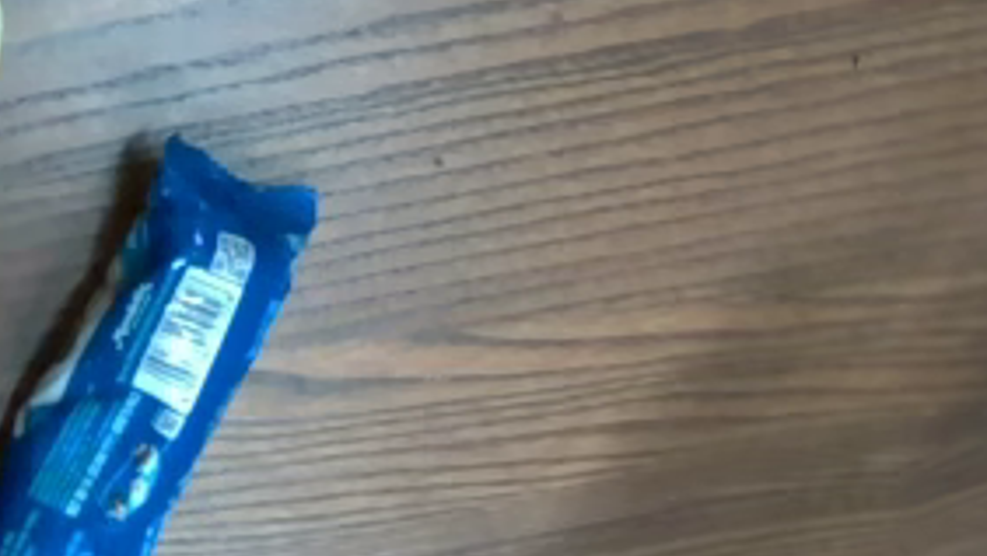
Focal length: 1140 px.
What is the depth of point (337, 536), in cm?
35.8
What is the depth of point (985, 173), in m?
0.46
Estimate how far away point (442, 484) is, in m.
0.37
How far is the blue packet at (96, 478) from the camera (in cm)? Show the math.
Actual size ~ 4.4 cm
Endpoints: (16, 437), (165, 514)
Size in pixels = sqrt((165 - 16)**2 + (514 - 437)**2) = 168 px
Distance = focal length * actual size / size in pixels = 1140 * 4.4 / 168 = 29.9 cm
